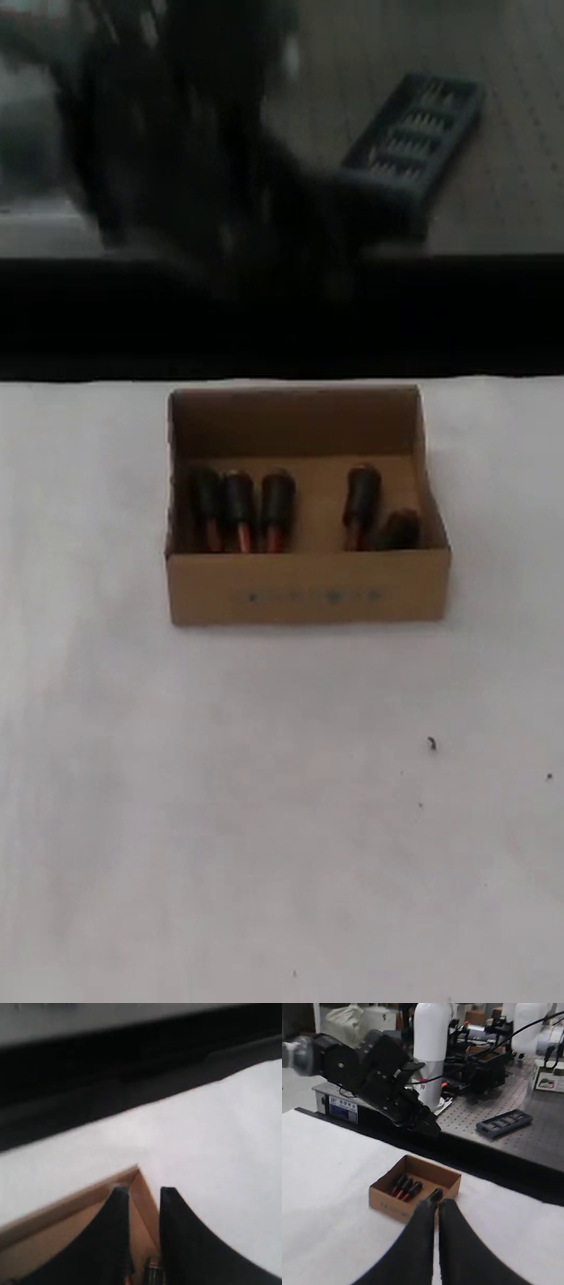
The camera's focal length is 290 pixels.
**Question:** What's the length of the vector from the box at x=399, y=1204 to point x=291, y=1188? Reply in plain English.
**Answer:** Somewhere around 263 mm.

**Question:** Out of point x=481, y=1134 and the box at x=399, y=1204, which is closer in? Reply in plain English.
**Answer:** The nearer one is the box at x=399, y=1204.

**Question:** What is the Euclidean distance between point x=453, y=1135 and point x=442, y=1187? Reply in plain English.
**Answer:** Somewhere around 173 mm.

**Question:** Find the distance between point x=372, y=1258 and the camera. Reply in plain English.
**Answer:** It's roughly 526 mm from the lens.

